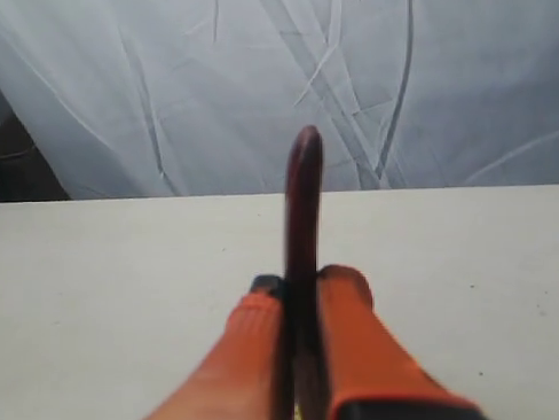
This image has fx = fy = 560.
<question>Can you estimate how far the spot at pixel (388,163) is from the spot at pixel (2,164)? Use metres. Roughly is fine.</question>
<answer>Approximately 0.60 m</answer>
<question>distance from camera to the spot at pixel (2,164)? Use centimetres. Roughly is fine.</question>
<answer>Approximately 86 cm</answer>
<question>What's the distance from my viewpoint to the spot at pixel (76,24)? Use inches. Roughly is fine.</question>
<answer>Approximately 24 in</answer>
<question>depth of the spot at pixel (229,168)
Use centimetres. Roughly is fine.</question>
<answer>Approximately 67 cm</answer>
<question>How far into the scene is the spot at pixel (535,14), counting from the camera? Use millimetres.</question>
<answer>Approximately 405 mm</answer>
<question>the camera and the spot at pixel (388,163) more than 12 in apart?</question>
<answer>Yep</answer>
